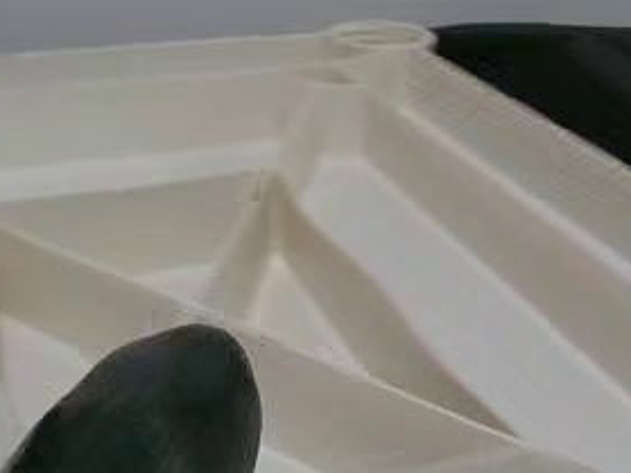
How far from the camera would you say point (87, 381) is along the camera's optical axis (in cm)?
8.5

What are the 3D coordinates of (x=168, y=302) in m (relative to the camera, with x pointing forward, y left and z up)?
(0.229, 0.036, -0.016)

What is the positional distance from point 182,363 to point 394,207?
0.27 meters

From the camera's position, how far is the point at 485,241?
1.032 ft

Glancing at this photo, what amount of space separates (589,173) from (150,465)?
276mm

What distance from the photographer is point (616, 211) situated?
30.7 cm

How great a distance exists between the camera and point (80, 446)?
7.2cm

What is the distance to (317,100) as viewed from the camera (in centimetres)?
39.2

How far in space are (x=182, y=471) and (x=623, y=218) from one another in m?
0.26

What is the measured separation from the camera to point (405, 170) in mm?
364

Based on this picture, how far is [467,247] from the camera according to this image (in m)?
0.32

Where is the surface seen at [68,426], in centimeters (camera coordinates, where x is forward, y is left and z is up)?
(7.5, 2.0, -1.5)

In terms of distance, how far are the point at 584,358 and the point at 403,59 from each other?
21.8 cm

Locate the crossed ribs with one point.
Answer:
(360, 424)

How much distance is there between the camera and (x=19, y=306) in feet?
0.86
